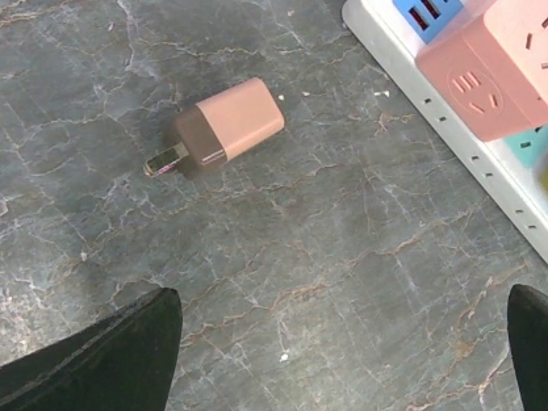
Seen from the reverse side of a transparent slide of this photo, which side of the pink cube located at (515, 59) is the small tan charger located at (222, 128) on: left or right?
right
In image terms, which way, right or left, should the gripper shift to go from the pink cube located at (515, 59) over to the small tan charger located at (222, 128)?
left
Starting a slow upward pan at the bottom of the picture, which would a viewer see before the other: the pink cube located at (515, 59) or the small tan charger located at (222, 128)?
the small tan charger
